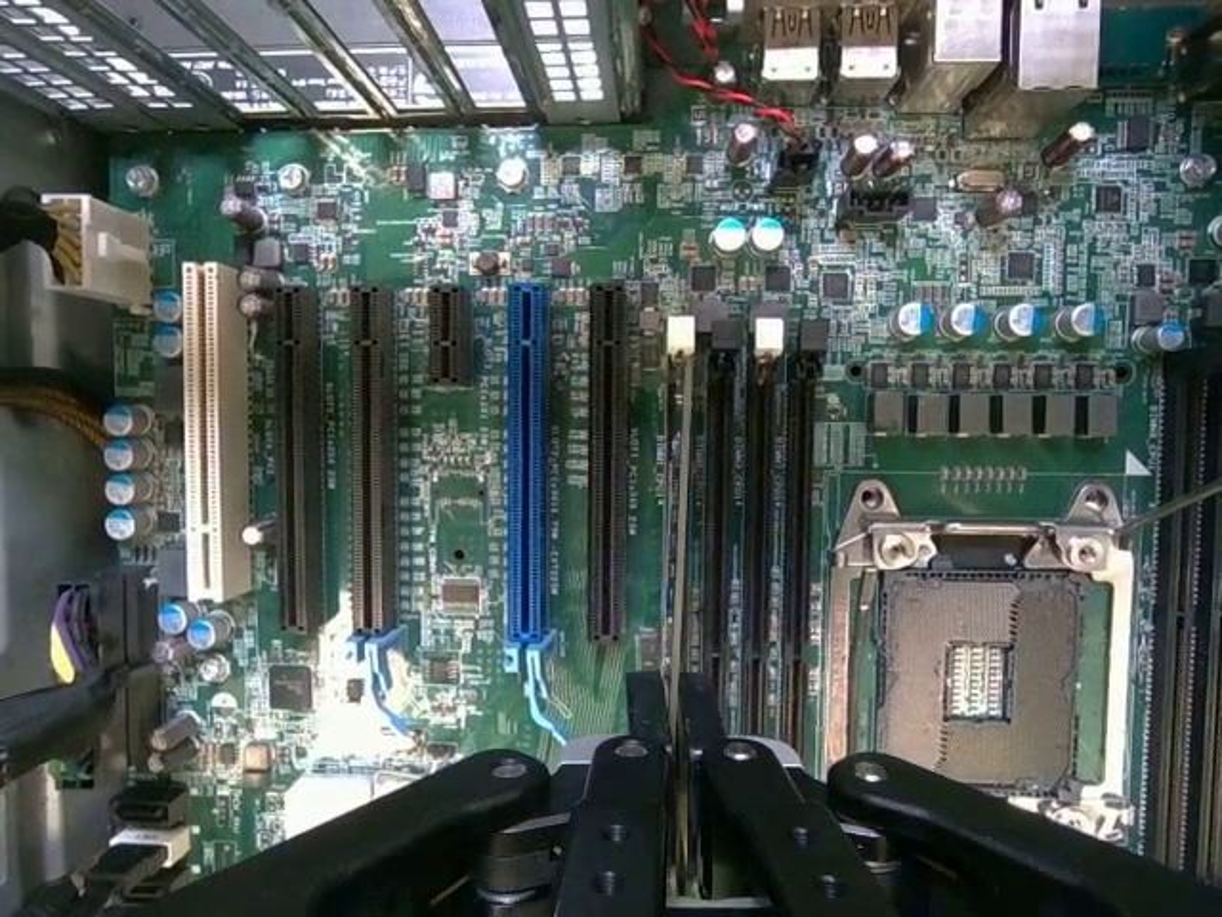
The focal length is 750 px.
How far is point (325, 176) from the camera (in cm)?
19.7
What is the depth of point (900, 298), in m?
0.190
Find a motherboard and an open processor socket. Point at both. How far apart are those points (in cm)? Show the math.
Motherboard: at (459, 516), depth: about 20.0 cm
Open processor socket: at (978, 669), depth: about 19.2 cm
Gap across the image: about 14.0 cm
Depth gap = 20.0 - 19.2 = 0.8 cm
Straight-line distance = sqrt(gap across the image^2 + depth gap^2) = sqrt(14.0^2 + 0.8^2) = 14.0 cm
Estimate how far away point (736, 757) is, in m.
0.108
